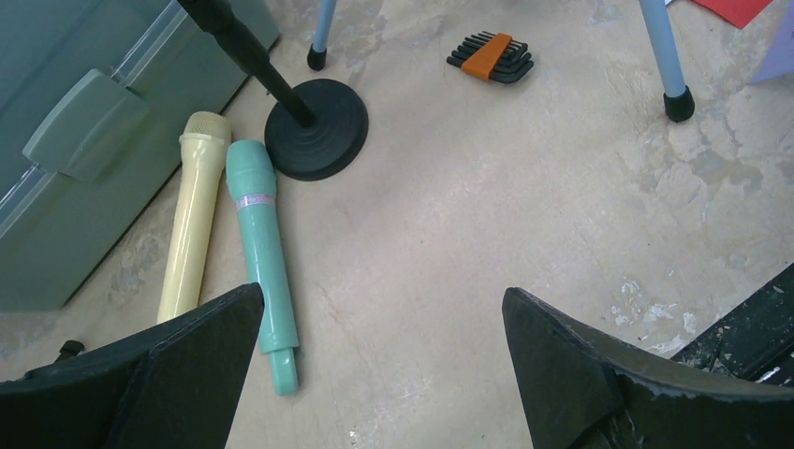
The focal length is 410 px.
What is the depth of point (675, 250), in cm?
30.4
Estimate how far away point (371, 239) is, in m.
0.37
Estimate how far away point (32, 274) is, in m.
0.38
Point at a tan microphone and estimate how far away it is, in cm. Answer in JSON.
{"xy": [205, 139], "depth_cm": 39.5}
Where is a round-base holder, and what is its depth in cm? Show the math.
Location: (313, 150)
Edge pixels: (276, 168), (355, 93)
Apparent size = sqrt((355 - 276)^2 + (168 - 93)^2) = 109 px
Physical size ≈ 10.8 cm
Depth = focal length * physical size / apparent size = 410 * 10.8 / 109 = 40.6 cm
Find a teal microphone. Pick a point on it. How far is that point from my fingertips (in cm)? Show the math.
Where the fingertips would meet: pixel (382, 293), depth ≈ 14.8 cm
Teal microphone: pixel (249, 167), depth ≈ 37.6 cm
Ahead = object depth - fingertip depth = 37.6 - 14.8 = 22.8 cm
Right of the fingertips ≈ -13.5 cm
Down from the fingertips ≈ -7.9 cm
Distance = sqrt(ahead^2 + right^2 + down^2) = sqrt(22.8^2 + (-13.5)^2 + (-7.9)^2) = 27.6 cm
